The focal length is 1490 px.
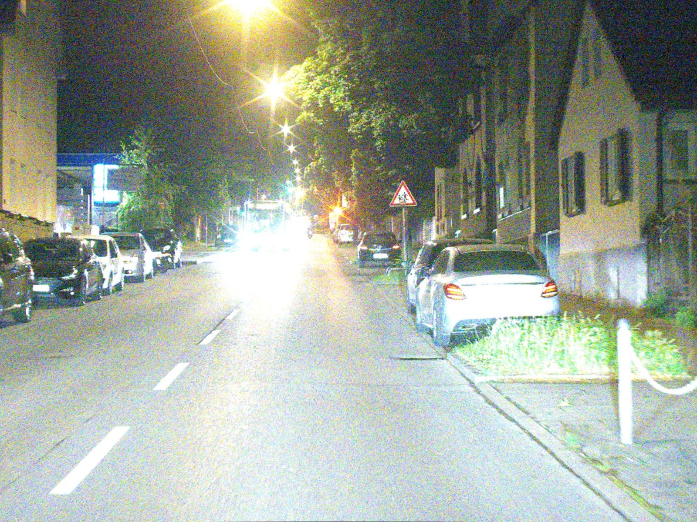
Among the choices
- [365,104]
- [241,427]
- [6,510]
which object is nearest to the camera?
[6,510]

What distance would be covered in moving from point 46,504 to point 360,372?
902 centimetres

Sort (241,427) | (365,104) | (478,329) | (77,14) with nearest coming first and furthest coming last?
(241,427) → (478,329) → (365,104) → (77,14)

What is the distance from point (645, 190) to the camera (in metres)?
27.6

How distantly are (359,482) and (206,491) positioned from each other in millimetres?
1063

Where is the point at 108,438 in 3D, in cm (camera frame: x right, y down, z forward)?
(-183, 134, 1136)

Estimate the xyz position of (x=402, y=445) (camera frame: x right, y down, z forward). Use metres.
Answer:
(0.41, 1.39, 11.33)

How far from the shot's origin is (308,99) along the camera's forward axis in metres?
44.8

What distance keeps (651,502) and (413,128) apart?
114 feet

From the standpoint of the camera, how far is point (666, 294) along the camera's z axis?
2687 cm

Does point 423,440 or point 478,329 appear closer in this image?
point 423,440

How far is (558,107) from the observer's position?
1532 inches

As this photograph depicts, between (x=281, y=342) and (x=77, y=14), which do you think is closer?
(x=281, y=342)

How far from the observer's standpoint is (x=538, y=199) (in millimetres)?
41128

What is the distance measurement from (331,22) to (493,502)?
34.2m

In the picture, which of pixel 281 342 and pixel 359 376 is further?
pixel 281 342

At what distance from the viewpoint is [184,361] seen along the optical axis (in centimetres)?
1841

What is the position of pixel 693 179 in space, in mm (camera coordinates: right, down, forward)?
(6225, -1455, 26952)

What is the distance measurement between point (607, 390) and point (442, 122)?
1037 inches

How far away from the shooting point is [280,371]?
1731 centimetres

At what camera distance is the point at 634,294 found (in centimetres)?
2840

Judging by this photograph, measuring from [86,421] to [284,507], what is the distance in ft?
14.0

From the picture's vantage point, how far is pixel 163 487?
30.3 feet
